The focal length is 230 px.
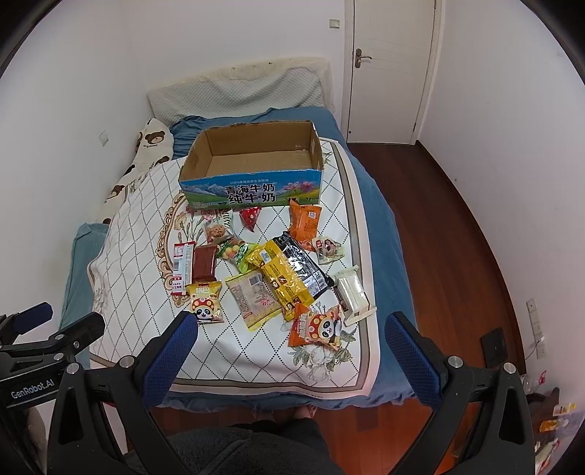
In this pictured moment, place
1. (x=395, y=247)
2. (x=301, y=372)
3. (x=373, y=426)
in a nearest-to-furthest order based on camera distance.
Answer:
(x=301, y=372) < (x=395, y=247) < (x=373, y=426)

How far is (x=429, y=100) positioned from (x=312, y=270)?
2194mm

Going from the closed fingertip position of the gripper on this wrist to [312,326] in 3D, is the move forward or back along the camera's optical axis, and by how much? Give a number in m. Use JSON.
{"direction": "forward", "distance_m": 0.263}

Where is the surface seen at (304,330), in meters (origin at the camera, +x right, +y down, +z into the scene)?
(0.022, 0.151, 0.398)

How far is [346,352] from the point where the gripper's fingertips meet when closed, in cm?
34.0

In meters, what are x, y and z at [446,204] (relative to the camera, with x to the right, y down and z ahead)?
(1.287, -0.369, 1.547)

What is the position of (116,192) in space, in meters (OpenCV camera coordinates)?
(-1.059, -0.338, 1.024)

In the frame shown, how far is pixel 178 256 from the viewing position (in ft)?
1.673

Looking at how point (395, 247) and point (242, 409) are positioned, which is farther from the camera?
point (242, 409)

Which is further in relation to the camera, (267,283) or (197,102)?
(197,102)

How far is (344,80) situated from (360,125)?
48.7 cm

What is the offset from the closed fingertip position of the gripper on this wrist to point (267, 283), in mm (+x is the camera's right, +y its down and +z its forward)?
(-51, 35, 322)

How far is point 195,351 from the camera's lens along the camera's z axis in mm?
414

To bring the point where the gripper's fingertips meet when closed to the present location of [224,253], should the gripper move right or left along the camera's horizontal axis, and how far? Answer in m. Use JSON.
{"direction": "left", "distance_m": 0.157}

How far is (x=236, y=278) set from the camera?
1.561ft

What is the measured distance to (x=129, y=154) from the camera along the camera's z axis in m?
1.192

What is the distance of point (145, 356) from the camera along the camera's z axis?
0.075 meters

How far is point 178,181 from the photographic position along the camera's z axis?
44.5 centimetres

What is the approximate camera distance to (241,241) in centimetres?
49.7

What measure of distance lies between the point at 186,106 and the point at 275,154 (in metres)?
1.404

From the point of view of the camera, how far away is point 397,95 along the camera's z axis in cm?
153.1

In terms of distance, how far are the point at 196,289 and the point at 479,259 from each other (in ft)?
5.910

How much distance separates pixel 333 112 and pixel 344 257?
1682mm

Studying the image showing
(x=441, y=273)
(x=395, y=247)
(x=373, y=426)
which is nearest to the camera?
(x=395, y=247)

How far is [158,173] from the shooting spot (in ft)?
2.077

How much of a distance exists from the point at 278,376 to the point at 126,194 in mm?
819
